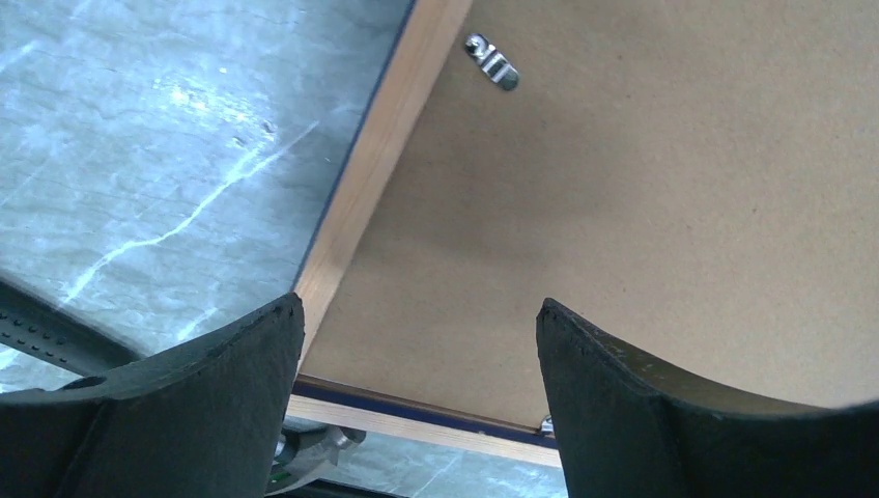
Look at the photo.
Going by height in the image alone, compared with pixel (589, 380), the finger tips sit higher.
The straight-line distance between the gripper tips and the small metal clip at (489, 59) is 8.9 centimetres.
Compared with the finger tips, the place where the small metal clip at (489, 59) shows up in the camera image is higher.
